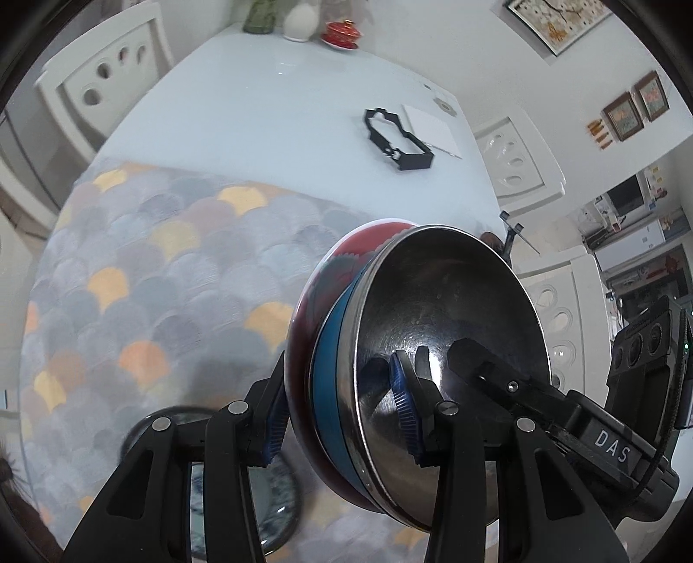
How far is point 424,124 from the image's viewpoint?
1.642 ft

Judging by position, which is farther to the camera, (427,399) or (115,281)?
(115,281)

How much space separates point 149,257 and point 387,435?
0.26m

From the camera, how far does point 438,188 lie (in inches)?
17.10

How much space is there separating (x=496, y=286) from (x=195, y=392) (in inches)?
10.12

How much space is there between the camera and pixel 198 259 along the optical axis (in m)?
0.24

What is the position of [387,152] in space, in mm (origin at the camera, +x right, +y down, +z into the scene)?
(70, -221, 389)

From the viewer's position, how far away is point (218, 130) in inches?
11.55

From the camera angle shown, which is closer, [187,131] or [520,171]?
[187,131]

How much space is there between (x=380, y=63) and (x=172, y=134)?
1.981ft

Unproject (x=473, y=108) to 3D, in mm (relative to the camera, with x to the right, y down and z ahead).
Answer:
(436, -609, 672)

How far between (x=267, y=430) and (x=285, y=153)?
1.139 feet

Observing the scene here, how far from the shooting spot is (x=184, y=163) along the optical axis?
262 mm

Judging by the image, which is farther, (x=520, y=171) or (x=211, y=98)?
(x=520, y=171)

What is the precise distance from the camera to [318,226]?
0.981ft

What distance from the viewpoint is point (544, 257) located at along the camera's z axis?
0.46 m

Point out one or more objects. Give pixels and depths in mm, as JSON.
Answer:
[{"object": "patterned cloth", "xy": [173, 277], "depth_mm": 223}, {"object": "white bench", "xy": [282, 130], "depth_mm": 336}, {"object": "blue-patterned plate", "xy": [268, 498], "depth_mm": 192}]

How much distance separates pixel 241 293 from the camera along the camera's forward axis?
247 millimetres
